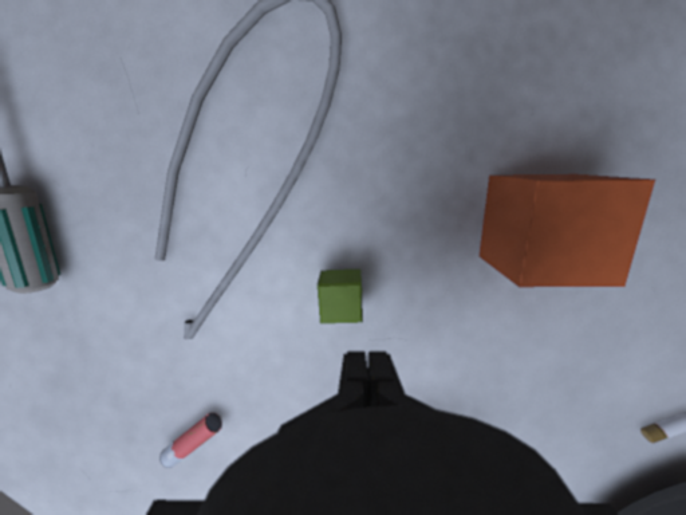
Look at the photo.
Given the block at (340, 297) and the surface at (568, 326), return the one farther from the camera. surface at (568, 326)
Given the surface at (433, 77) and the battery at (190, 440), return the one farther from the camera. battery at (190, 440)
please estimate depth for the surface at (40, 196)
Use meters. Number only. 0.175
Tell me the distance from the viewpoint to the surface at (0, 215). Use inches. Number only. 6.1
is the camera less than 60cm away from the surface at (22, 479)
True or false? True
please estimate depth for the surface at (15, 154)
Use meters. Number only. 0.168
